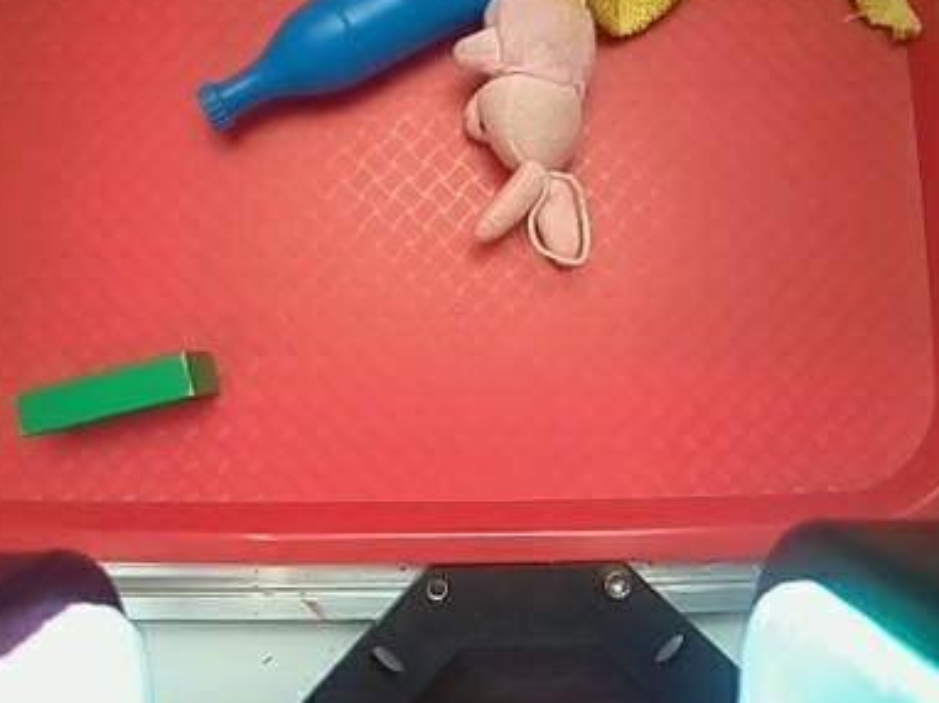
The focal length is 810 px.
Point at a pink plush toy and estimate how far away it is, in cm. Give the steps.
Location: (534, 45)
Endpoints: (469, 107), (582, 110)
Size in the image = √((582 - 469)² + (110 - 107)²) = 113 px
Physical size ≈ 3.8 cm
Depth = focal length × physical size / size in the image = 810 × 3.8 / 113 = 27.2 cm
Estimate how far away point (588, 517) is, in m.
0.281
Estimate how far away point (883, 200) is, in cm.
29.3
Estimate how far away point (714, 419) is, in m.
0.288
